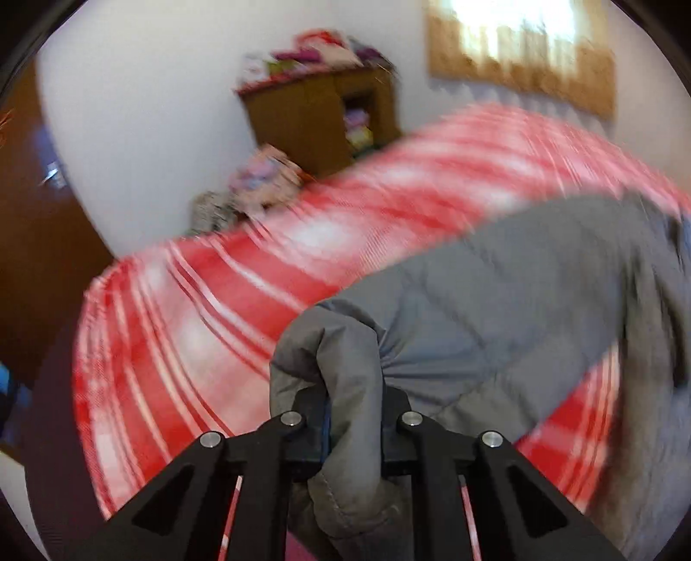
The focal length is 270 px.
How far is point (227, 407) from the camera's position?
0.526 feet

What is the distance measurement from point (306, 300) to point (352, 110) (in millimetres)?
1985

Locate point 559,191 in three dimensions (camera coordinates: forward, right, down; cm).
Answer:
(30.3, 33.6, -16.8)

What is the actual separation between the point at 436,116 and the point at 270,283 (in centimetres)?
235.0

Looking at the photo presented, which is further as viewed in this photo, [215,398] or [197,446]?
[215,398]

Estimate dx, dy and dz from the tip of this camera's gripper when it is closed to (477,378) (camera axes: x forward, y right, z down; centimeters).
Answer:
(0.1, 7.2, 1.0)

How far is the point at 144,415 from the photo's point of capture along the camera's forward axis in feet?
0.517

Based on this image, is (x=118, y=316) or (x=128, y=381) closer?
(x=128, y=381)

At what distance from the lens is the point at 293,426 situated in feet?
0.243

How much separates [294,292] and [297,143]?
1544 mm

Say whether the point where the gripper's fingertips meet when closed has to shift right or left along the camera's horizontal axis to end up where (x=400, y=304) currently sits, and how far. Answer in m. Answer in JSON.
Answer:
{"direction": "right", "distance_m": 0.030}

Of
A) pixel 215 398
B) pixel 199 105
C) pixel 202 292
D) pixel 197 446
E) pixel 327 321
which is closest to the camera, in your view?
pixel 197 446

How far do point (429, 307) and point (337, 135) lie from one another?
1.679m

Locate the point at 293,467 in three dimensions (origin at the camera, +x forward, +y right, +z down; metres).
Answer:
(0.065, -0.016, 0.049)

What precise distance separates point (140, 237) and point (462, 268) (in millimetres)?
1762

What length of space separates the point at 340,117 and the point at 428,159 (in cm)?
139.5

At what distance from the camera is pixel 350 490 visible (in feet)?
0.211

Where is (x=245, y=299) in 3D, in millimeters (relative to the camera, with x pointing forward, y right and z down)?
(222, -90, 2)

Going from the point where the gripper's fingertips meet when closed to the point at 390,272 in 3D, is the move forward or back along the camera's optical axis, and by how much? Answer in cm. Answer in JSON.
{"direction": "forward", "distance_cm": 4.3}

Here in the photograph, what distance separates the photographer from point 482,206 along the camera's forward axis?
0.910 feet

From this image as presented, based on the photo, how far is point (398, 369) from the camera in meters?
0.134

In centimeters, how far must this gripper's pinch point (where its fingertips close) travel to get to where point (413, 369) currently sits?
3.4

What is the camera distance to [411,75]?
1.632 meters

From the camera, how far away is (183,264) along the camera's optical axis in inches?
10.83

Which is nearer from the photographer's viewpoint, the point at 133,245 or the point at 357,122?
the point at 133,245

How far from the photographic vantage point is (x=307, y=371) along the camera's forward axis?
4.38 inches

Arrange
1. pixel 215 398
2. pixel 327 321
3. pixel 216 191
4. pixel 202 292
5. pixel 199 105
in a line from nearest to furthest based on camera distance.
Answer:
pixel 327 321 → pixel 215 398 → pixel 202 292 → pixel 199 105 → pixel 216 191
